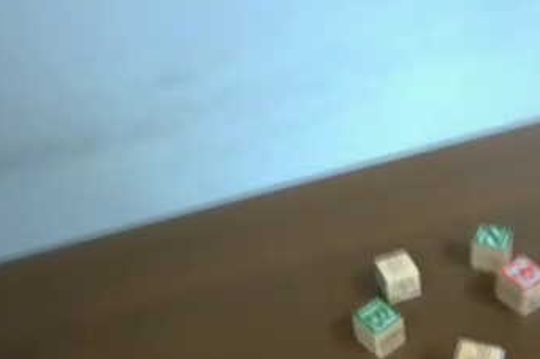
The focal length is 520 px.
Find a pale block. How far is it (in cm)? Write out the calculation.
Pixel: (398, 279)
Edge pixels: (391, 253), (404, 299)
Span in pixels = √((404 - 391)² + (299 - 253)²) = 48 px
Real span ≈ 4.3 cm
Distance from the camera = focal length × real span / span in pixels = 520 × 4.3 / 48 = 46.6 cm
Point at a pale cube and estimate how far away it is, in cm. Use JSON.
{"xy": [480, 358], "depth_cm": 37.5}
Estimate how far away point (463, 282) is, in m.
0.475
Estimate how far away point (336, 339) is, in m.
0.456
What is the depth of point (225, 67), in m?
0.558
